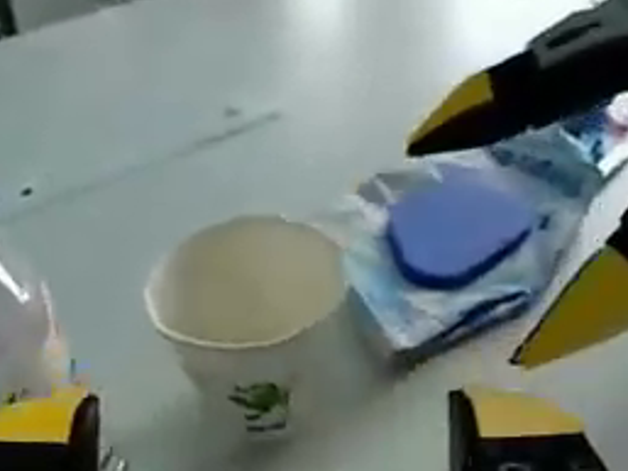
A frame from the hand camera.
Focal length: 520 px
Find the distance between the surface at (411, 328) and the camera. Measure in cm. roughly 25.0cm
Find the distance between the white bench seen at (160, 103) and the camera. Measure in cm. roughly 49.3cm
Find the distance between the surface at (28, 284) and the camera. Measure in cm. roughly 12.8cm
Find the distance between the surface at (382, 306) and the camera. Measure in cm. roughly 25.7cm
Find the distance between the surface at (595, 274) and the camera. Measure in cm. roughly 14.4cm
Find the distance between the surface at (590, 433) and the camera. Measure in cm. roughly 20.9cm
